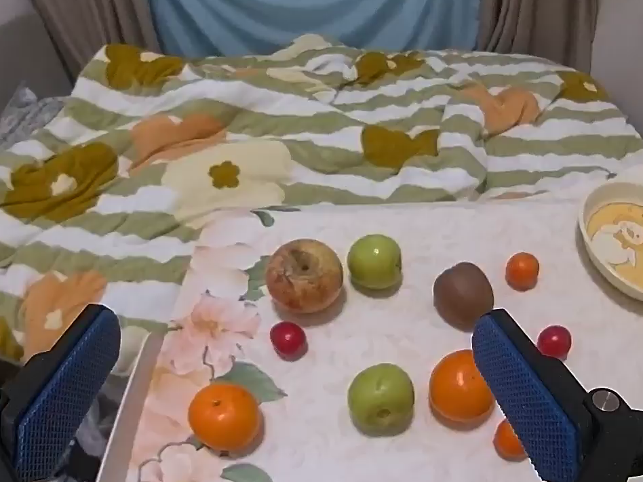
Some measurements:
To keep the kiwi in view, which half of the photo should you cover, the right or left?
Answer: left
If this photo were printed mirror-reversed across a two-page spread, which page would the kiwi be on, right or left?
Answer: left
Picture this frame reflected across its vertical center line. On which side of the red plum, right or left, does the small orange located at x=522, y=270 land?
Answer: left
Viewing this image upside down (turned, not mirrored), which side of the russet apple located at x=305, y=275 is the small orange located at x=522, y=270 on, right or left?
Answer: left
